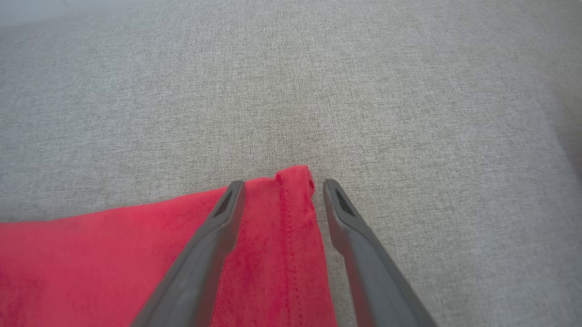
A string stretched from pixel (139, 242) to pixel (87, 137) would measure 0.07 m.
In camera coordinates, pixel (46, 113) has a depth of 0.13 m.
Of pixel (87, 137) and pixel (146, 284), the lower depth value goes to pixel (146, 284).
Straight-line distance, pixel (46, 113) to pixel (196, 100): 0.10 m.
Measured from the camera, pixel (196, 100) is 0.13 m away.
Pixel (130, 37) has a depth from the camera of 0.15 m.
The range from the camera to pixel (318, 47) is 0.15 m.
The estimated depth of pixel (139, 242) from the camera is 0.11 m.
